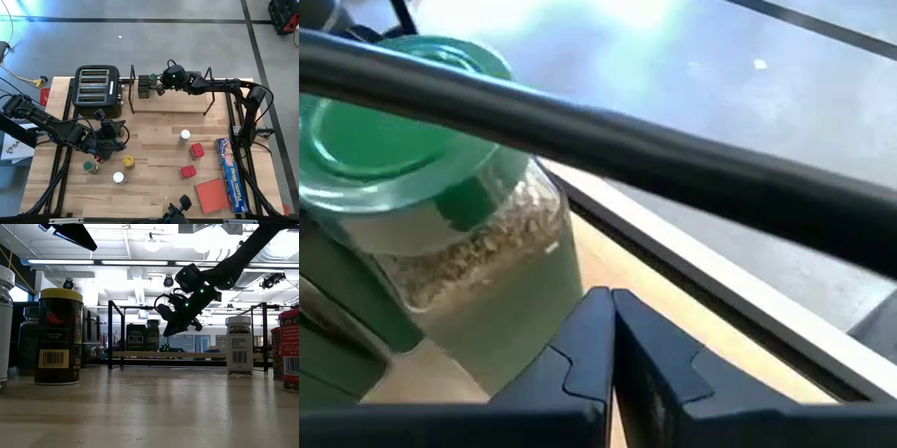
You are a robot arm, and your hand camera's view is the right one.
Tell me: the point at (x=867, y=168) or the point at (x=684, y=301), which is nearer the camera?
The point at (x=684, y=301) is in front.
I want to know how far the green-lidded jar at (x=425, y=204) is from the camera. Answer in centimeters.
Its depth is about 7.5 centimetres.
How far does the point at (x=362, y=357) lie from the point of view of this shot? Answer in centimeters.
About 14.7 centimetres.
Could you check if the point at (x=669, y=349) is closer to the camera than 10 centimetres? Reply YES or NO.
YES
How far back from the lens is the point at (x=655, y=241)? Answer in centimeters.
The point at (x=655, y=241) sits about 19.9 centimetres away.
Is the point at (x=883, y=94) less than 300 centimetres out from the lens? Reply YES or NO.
YES
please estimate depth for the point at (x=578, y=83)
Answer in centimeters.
Close to 156.1 centimetres.
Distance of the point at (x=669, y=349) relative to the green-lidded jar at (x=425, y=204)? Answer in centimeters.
Close to 4.6 centimetres.
